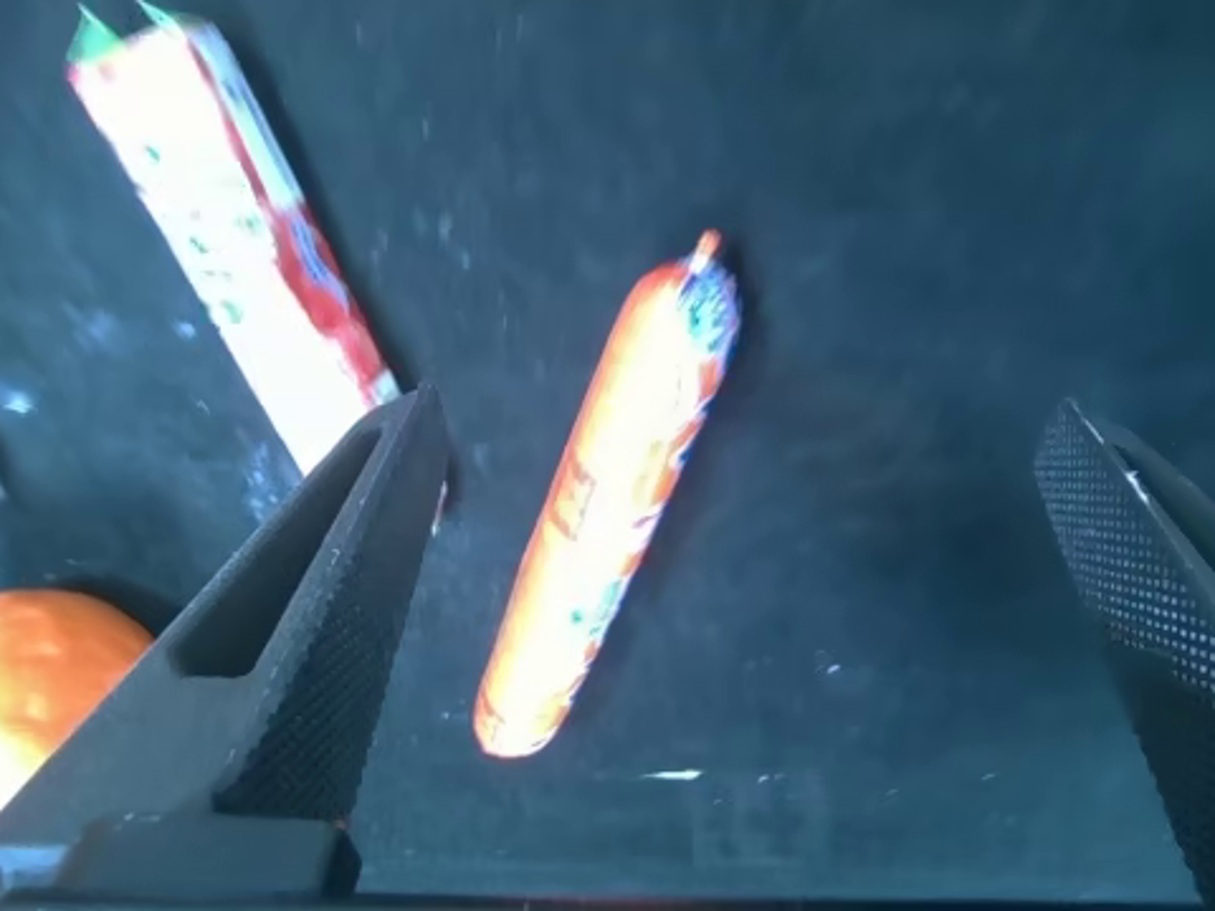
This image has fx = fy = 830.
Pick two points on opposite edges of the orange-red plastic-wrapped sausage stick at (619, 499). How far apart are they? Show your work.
Physical size ≈ 2.8 cm
Endpoints: (557, 475), (658, 515)
Size in the image = sqrt((658 - 557)^2 + (515 - 475)^2) = 109 px
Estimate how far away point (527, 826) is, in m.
0.31
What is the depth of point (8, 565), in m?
0.27
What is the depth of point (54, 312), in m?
0.22
